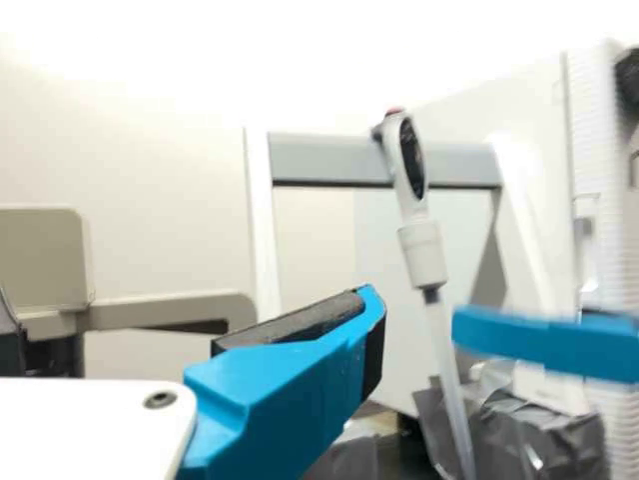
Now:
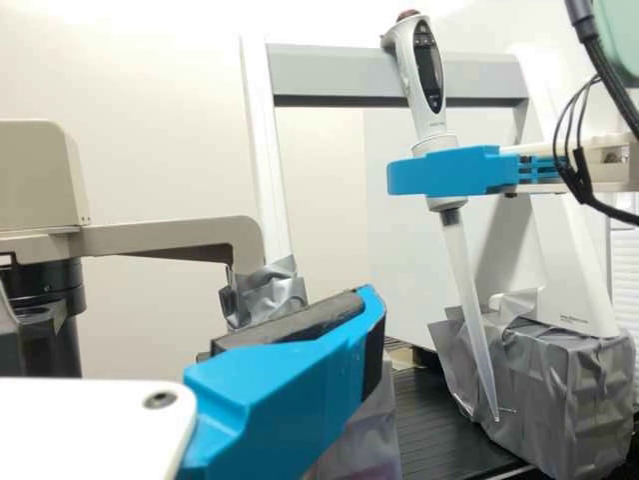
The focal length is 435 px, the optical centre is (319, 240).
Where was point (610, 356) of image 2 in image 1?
[582, 433]
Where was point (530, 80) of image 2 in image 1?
[504, 168]
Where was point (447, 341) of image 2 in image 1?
[430, 410]
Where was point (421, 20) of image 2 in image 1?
[406, 118]
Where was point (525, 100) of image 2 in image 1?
[500, 187]
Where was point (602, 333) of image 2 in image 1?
[574, 410]
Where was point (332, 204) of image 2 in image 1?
[321, 259]
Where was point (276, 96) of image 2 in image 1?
[274, 180]
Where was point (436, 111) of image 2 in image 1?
[419, 198]
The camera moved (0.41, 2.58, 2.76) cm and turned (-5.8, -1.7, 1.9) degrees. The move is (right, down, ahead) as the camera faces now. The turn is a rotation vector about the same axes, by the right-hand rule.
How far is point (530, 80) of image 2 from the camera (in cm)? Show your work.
In image 1: (504, 168)
Lens distortion: small
Without the rotation = (504, 168) rotated by (5.8, 1.7, -1.9) degrees = (521, 114)
Disparity in y = 114 - 80 = 34 px
Pixels from centre = 114 - 240 = -126 px
Depth = (focal length · move down - pixels from centre · move ahead) / disparity = (435 · 2.58 - (-126) · 2.76) / 34 = (1122.3 - (-347.76)) / 34 = 1470.06 / 34 = 43.2 cm
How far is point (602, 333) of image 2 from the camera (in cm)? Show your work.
In image 1: (574, 410)
Lens distortion: small
Without the rotation = (574, 410) rotated by (5.8, 1.7, -1.9) degrees = (588, 355)
Disparity in y = 355 - 333 = 22 px
Pixels from centre = 355 - 240 = 115 px
Depth = (focal length · move down - pixels from centre · move ahead) / disparity = (435 · 2.58 - 115 · 2.76) / 22 = (1122.3 - 317.4) / 22 = 804.9 / 22 = 36.6 cm
